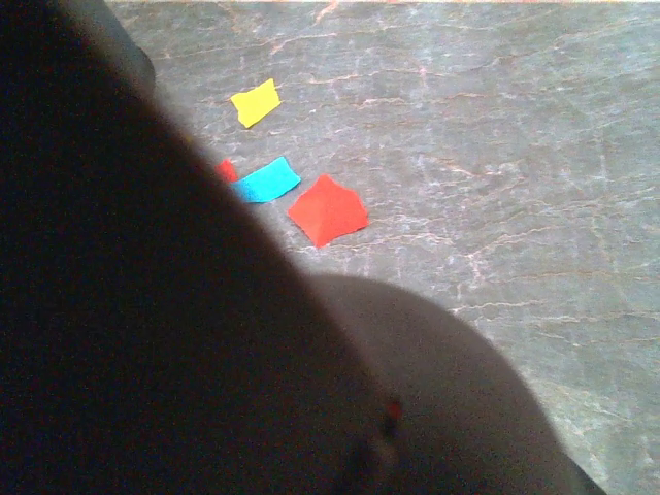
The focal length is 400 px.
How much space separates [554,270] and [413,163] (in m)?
0.137

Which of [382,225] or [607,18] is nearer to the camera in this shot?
[382,225]

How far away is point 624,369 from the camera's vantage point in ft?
0.795

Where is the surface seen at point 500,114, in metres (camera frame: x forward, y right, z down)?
(0.346, 0.144, -0.111)

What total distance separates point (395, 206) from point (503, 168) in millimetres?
92

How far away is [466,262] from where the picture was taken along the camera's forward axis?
0.291 m

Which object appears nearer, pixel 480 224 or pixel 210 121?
pixel 480 224

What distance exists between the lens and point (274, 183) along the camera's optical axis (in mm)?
354

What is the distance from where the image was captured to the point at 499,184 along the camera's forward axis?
1.037 feet

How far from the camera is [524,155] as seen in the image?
0.324 m

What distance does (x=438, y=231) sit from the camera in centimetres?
30.7

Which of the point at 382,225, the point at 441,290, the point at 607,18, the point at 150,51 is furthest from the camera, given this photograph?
the point at 150,51

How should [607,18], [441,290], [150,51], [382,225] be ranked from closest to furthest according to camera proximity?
1. [441,290]
2. [382,225]
3. [607,18]
4. [150,51]

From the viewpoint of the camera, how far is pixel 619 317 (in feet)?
0.840

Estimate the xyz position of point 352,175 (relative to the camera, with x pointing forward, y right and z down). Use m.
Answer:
(0.345, 0.015, -0.058)

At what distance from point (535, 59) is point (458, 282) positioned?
0.235 metres

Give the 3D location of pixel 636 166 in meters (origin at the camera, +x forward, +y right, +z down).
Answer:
(0.302, 0.229, -0.059)

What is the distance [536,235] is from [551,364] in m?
0.092

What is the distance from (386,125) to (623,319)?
0.234 meters

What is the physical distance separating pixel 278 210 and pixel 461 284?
15.8cm

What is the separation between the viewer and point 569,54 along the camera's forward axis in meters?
0.364

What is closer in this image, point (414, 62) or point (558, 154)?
point (558, 154)

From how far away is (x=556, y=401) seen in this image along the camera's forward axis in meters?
0.241
